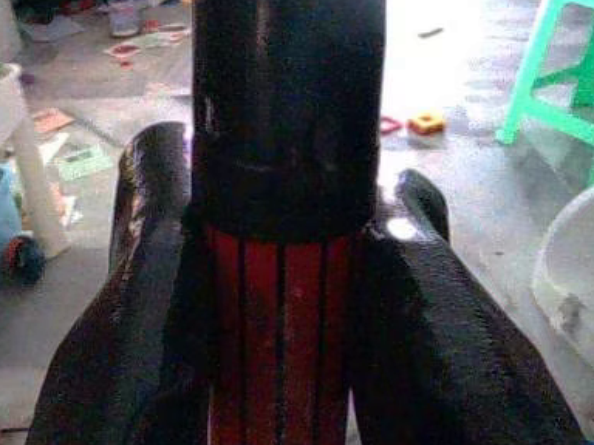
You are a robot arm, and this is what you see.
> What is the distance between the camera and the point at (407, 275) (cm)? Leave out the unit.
7.0
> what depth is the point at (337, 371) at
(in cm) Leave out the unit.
8.5
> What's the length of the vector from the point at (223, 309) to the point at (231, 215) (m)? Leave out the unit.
0.013
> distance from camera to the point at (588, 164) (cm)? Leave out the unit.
128.4
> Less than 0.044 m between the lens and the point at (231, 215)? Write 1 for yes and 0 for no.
0
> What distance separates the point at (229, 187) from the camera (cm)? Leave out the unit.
7.1
